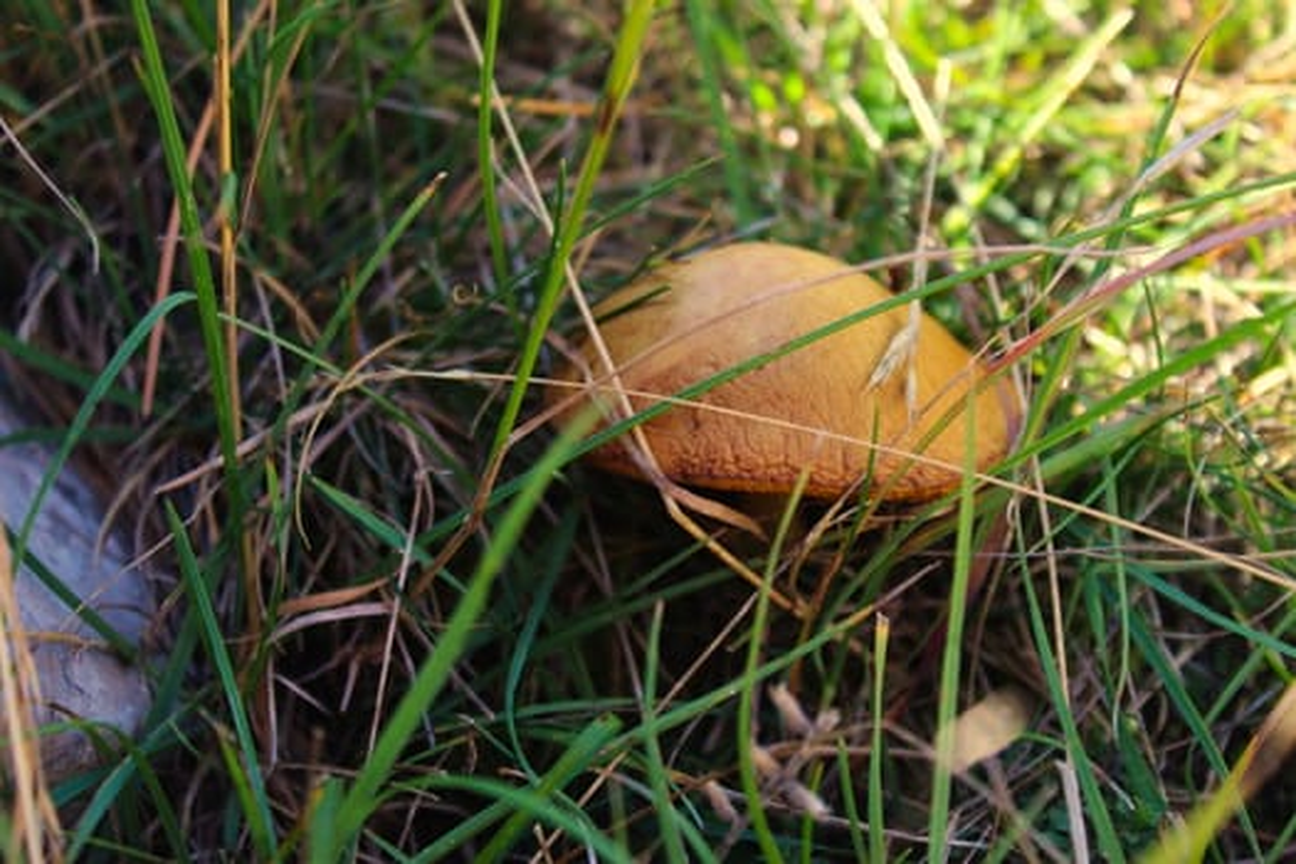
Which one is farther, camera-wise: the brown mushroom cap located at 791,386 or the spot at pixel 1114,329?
spot at pixel 1114,329

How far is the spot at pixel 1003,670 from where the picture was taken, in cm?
37.3

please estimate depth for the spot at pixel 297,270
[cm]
40.1

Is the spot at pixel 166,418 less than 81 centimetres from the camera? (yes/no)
Yes

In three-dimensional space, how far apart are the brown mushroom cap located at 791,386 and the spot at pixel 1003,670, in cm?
8.3

